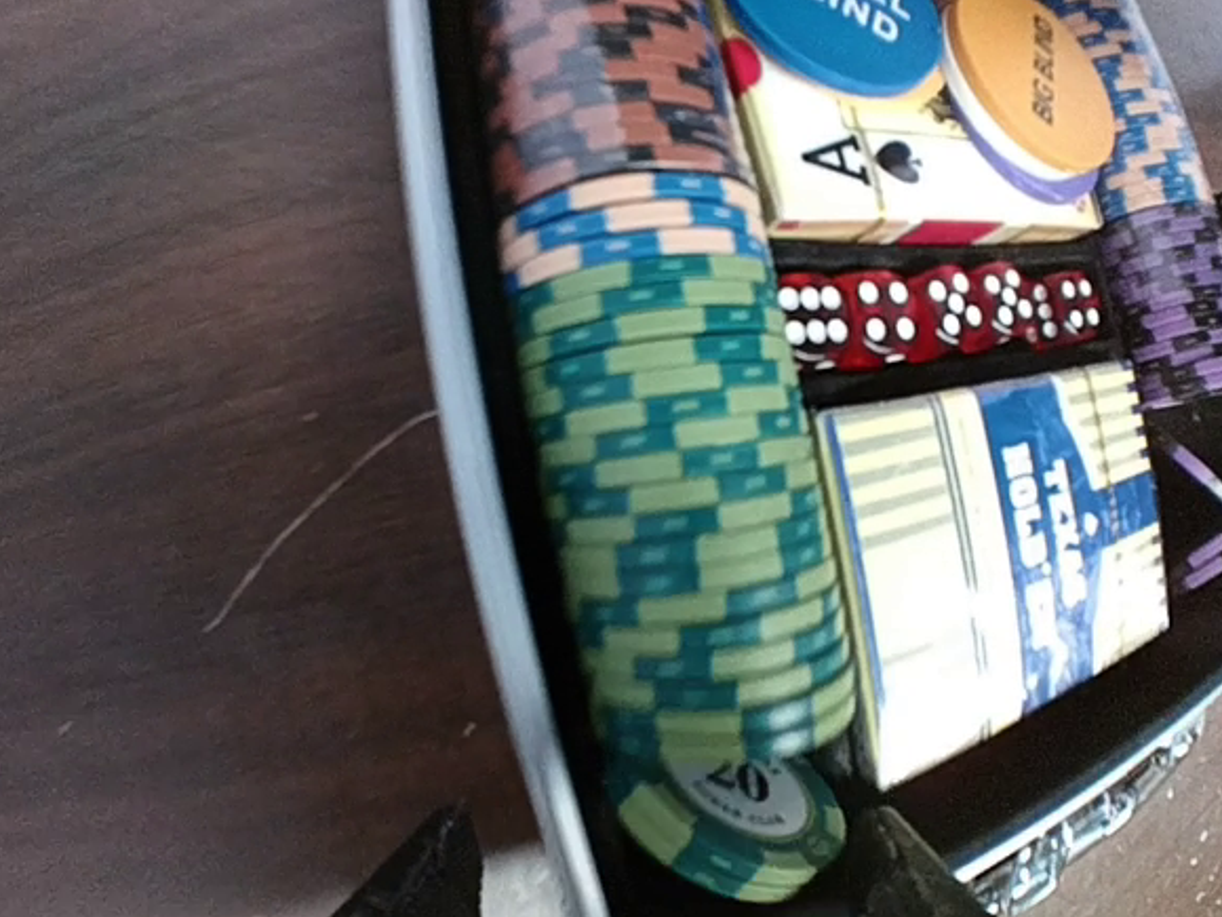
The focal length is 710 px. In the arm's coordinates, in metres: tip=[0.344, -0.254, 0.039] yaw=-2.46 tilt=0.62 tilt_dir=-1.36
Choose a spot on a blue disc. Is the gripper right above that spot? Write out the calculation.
Blue disc: at (845, 17)
Going straight down, the gripper lands at: (663, 847)
Offset right in the picture ≈ 0.031 m
Offset up in the picture ≈ 0.140 m
Picture right, in the arm's axes = (cos(yaw), sin(yaw)) = (cos(-2.46), sin(-2.46)) = (-0.777, -0.630)
Picture up, in the arm's axes = (-sin(yaw), cos(yaw)) = (0.630, -0.777)
Move = offset right × picture right + offset up × picture up = 0.031 × (-0.777, -0.630) + 0.140 × (0.630, -0.777) = (0.064, -0.128) m
Target = tip + move = (0.344, -0.254) + (0.064, -0.128) = (0.408, -0.382) m
Distance to move = √(0.064² + (-0.128)²) = 0.143 m
Lined up (within 0.02 m)? 0.143 ≥ 0.02, so no
